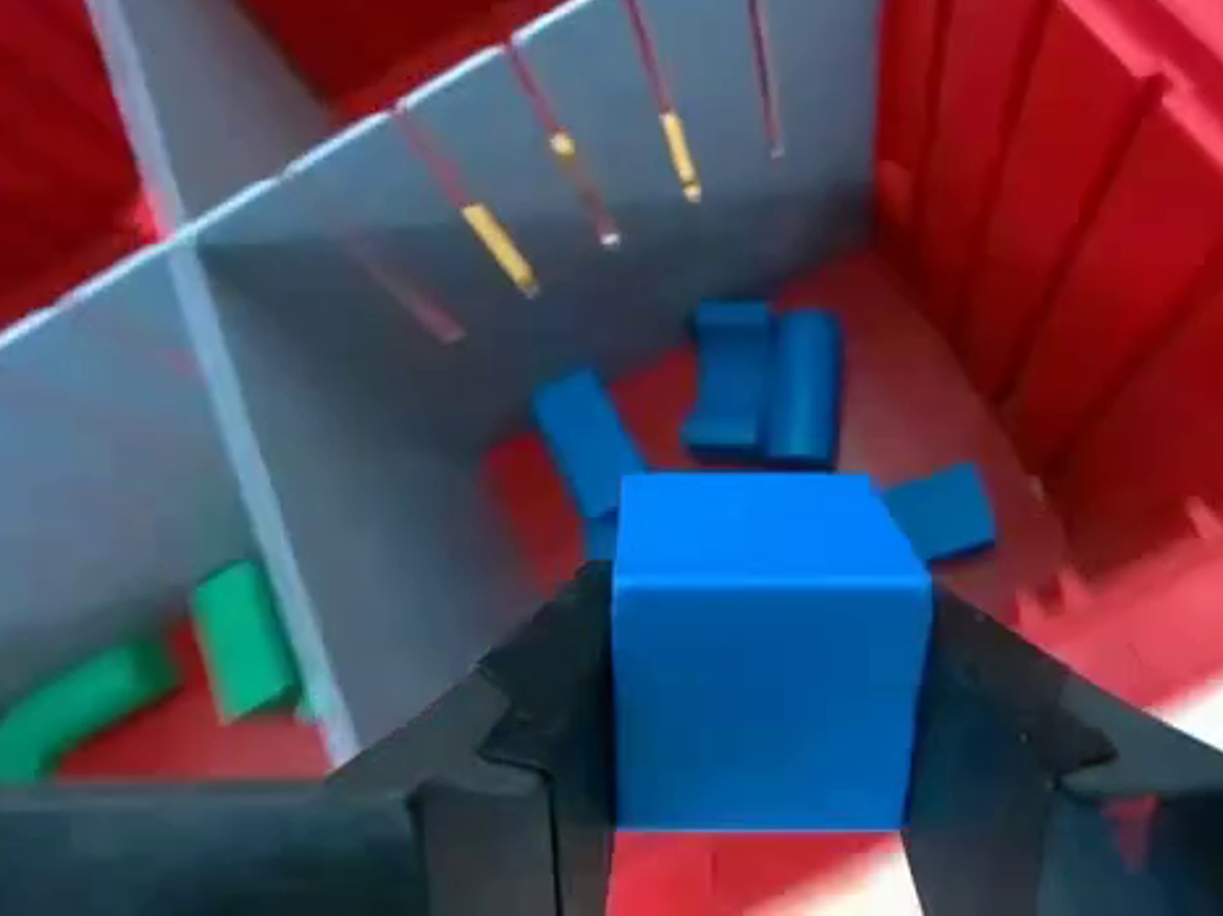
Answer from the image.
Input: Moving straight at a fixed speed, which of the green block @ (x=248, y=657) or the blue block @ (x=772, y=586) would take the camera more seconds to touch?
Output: The green block
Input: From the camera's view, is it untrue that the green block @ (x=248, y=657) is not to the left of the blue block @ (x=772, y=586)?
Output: Yes
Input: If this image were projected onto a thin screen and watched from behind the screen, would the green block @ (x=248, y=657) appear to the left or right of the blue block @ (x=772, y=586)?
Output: Right
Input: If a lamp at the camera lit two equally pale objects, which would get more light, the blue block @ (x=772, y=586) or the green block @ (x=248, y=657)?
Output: The blue block
